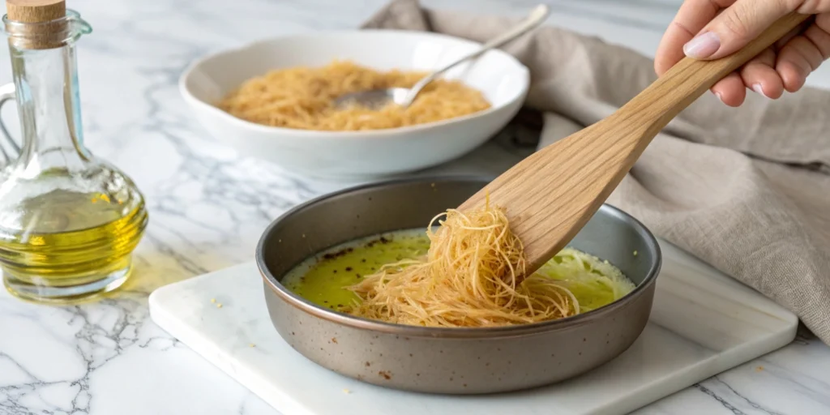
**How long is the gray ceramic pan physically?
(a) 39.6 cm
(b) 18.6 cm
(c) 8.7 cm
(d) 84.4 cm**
(b)

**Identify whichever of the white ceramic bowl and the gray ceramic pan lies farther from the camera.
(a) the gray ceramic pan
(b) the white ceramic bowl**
(b)

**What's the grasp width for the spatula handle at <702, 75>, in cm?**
2.0 cm

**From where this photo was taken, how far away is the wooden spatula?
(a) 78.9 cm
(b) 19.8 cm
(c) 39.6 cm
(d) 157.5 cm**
(a)

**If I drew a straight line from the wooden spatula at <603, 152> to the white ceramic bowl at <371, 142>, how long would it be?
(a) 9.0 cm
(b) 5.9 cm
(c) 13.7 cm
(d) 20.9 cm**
(d)

